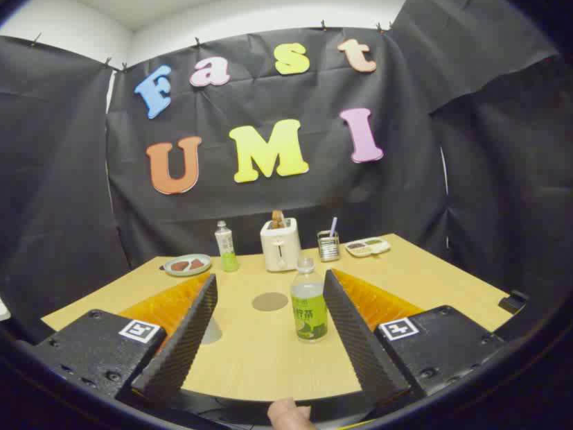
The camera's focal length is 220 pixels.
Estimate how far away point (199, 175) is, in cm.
103.1
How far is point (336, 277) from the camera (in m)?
0.133
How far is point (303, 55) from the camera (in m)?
1.047
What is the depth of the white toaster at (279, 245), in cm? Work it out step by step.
Actual span ≈ 12.4 cm
Opposite edges: (261, 248), (299, 242)
Span in pixels = √((299 - 261)² + (248 - 242)²) = 38 px
Distance from the camera = focal length · actual span / span in pixels = 220 · 12.4 / 38 = 71.8 cm
